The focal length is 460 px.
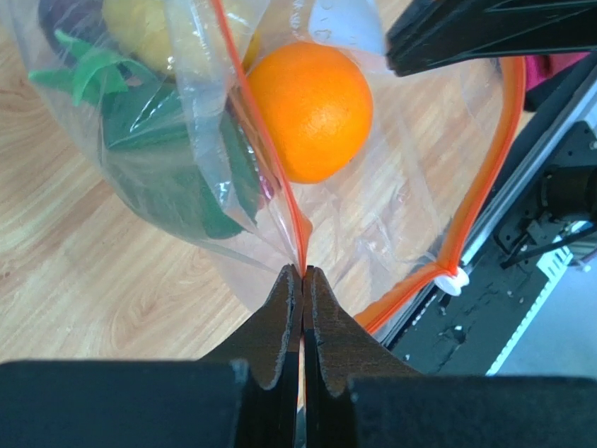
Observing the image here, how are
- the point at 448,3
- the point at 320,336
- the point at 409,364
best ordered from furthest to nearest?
the point at 409,364
the point at 448,3
the point at 320,336

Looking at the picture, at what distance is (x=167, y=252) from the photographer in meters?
0.39

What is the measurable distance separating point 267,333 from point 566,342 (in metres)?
0.59

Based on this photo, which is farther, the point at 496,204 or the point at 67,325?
the point at 496,204

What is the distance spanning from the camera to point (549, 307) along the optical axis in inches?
21.61

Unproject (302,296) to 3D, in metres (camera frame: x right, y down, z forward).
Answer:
(0.001, 0.018, 0.117)

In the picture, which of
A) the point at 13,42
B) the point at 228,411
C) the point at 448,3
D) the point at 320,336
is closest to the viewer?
the point at 228,411

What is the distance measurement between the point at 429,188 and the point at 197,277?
0.25 metres

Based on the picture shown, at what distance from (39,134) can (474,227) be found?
44.1 centimetres

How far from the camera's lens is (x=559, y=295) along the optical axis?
55.4cm

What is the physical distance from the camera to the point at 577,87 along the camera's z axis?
1.855ft

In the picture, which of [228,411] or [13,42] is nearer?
[228,411]

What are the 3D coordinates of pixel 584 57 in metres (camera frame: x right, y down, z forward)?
(0.362, -0.210, 0.567)

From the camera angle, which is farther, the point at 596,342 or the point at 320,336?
the point at 596,342

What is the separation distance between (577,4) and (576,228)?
0.48m

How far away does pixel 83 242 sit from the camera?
36.4 centimetres

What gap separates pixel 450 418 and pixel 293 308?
77mm

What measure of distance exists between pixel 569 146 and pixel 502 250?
159 mm

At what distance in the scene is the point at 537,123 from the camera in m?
0.54

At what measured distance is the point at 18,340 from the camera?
34.9 centimetres

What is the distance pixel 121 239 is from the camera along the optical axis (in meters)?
0.37

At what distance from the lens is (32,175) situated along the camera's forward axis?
1.144 feet

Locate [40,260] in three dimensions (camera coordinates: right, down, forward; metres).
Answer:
(-0.198, 0.028, 0.353)
